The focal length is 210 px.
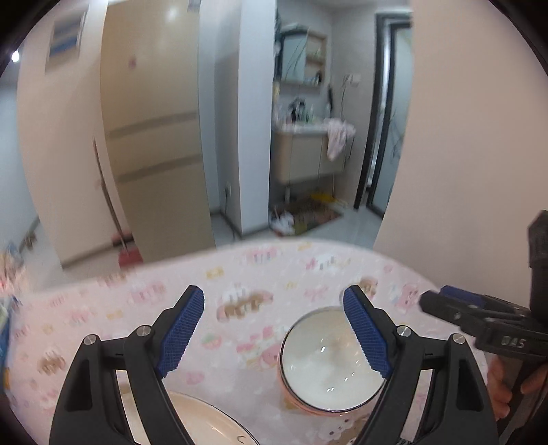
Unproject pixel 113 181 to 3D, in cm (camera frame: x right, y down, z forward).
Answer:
(-101.6, -31.3, 102.0)

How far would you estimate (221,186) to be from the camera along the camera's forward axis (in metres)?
1.71

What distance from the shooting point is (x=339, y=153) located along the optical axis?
1718mm

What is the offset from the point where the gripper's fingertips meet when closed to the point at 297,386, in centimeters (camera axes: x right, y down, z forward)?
(2.2, 10.8, 2.3)

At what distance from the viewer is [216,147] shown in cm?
155.9

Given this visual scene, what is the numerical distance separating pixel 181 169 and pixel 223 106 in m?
0.59

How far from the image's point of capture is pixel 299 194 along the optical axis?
2314mm

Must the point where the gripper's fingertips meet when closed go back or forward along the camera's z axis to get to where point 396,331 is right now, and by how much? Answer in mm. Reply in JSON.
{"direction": "back", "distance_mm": 60}

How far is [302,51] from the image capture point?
4.577 ft

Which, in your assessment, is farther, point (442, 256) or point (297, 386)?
point (442, 256)

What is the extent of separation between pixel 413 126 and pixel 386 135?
5.243ft

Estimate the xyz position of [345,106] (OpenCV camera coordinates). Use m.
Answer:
(0.708, -1.237, 1.736)

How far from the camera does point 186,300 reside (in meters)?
0.10

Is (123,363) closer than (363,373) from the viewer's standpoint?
Yes

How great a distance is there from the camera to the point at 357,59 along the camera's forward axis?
136.9 centimetres

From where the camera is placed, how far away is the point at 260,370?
0.24 meters

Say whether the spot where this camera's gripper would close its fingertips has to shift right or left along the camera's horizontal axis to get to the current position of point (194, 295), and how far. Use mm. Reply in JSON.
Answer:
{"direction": "left", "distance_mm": 42}

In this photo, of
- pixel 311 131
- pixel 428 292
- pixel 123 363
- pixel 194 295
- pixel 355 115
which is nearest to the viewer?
pixel 123 363

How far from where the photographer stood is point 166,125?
861mm

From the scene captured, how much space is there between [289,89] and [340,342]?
1.96 metres

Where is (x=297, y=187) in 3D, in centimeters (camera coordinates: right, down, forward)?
(26.4, -48.1, 226.1)

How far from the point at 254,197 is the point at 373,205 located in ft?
4.42

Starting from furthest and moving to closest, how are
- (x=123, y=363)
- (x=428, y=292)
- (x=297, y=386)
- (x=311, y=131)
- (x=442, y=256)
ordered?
(x=311, y=131)
(x=442, y=256)
(x=297, y=386)
(x=428, y=292)
(x=123, y=363)

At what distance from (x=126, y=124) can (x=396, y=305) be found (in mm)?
1219

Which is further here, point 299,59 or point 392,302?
point 299,59

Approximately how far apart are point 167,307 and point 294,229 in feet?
4.97

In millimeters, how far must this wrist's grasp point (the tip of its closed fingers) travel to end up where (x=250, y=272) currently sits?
265
